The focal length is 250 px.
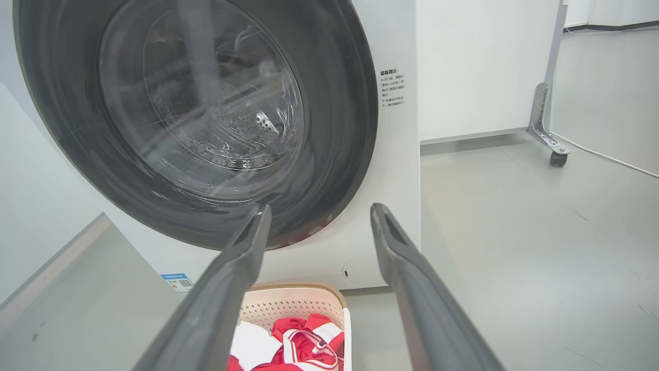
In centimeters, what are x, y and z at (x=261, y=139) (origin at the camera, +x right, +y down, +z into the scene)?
(-11.6, -11.1, 42.9)

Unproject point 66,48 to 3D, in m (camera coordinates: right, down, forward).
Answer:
(-0.353, -0.210, 0.316)

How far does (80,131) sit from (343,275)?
0.53 meters

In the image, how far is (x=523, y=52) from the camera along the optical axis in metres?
0.81

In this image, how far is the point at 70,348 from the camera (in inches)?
26.52

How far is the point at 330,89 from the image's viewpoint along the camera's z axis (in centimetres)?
33.2

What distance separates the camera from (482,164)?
3.197 feet

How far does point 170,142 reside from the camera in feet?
1.44

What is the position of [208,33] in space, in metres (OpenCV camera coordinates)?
(-0.163, -0.229, 0.333)

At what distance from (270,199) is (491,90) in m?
0.91

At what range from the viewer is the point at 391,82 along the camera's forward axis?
1.101 ft

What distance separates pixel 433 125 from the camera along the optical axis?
971 mm

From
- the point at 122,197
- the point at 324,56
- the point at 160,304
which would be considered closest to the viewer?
the point at 324,56

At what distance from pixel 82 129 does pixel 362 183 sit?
1.480ft

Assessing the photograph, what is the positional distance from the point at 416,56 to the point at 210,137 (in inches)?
13.59

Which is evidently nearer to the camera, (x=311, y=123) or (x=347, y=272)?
(x=311, y=123)

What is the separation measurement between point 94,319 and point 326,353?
802 millimetres

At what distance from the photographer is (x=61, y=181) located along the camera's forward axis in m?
0.95

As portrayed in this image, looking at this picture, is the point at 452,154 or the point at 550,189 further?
the point at 452,154

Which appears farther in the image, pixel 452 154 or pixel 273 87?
pixel 452 154

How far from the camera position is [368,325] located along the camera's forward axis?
55.1 cm

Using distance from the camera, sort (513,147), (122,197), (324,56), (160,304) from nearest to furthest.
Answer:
1. (324,56)
2. (122,197)
3. (160,304)
4. (513,147)

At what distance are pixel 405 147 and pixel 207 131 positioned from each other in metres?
0.33
